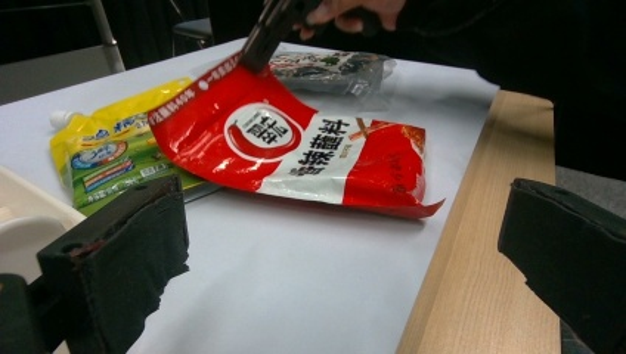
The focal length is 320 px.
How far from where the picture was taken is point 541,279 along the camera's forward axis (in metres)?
0.076

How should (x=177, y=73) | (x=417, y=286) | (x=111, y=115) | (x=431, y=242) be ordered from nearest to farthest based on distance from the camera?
(x=417, y=286) → (x=431, y=242) → (x=111, y=115) → (x=177, y=73)

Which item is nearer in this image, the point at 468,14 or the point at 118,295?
the point at 118,295

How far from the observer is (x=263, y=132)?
278 millimetres

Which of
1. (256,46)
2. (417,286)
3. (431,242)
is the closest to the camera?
(417,286)

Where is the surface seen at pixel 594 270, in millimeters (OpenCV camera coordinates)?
(56, 19, 63)

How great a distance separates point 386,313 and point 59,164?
0.276 m

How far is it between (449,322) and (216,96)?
23.9 centimetres

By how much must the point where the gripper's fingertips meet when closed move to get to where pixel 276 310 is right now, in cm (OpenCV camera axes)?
(-2.9, 6.2, 5.3)

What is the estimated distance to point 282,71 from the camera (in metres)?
0.410

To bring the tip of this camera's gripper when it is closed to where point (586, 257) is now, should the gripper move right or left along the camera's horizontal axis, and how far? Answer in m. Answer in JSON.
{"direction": "right", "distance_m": 0.046}

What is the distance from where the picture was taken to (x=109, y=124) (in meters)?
0.314

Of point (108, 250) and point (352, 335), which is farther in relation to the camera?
point (352, 335)

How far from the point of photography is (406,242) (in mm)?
208

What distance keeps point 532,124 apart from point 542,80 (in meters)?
0.081

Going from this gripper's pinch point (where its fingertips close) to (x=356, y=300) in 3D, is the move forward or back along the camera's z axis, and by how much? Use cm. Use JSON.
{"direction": "forward", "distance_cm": 5.9}

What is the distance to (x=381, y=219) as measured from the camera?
0.742 ft

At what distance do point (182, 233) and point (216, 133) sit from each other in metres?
0.187

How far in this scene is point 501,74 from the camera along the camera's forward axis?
341 millimetres

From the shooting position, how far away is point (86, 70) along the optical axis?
1.515 m

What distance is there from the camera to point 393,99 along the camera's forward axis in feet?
1.323

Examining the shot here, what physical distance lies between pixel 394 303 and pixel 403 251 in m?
0.039

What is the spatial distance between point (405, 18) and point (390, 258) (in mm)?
253

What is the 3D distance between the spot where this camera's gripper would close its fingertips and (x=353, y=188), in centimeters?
10.4

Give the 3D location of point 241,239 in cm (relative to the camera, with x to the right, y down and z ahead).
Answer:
(-4.6, 4.0, 20.6)

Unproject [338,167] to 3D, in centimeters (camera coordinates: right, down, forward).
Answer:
(1.9, -0.8, 24.1)

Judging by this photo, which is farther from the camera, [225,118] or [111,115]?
[111,115]
